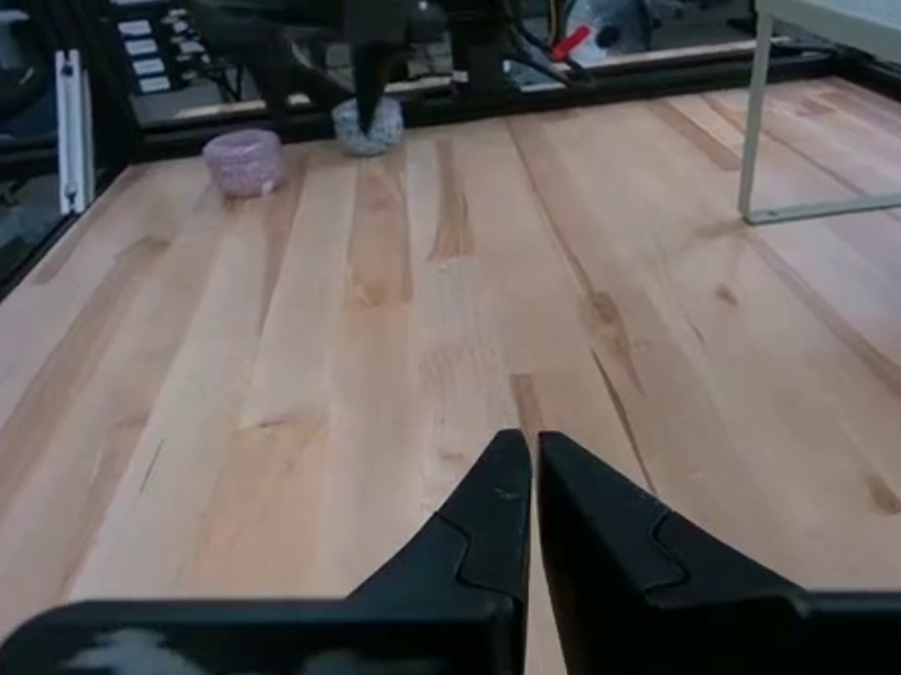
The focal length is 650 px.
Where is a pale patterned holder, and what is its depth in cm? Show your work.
Pixel: (241, 155)
Edges: (209, 168), (280, 159)
Size in the image = sqrt((280 - 209)**2 + (168 - 159)**2) = 72 px
Real size ~ 5.6 cm
Depth = focal length * real size / size in the image = 650 * 5.6 / 72 = 50.6 cm
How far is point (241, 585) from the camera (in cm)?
23.6
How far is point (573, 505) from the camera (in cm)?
8.0
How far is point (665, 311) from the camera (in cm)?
35.2
